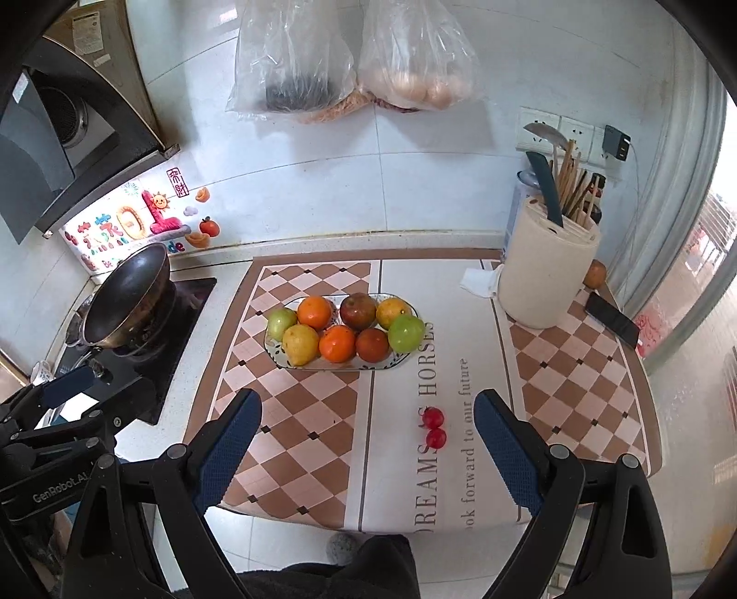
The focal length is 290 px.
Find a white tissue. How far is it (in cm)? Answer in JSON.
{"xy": [477, 281], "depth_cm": 54.6}
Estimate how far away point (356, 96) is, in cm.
35.5
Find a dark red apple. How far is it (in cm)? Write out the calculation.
Location: (359, 306)
Edge pixels: (339, 311), (375, 311)
Span in the image = 375 - 339 = 36 px
Actual span ≈ 6.1 cm
Depth = focal length * actual span / span in the image = 290 * 6.1 / 36 = 49.1 cm
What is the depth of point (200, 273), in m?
0.699
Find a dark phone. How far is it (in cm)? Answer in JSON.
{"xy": [599, 308], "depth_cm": 46.3}
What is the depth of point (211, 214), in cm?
59.7
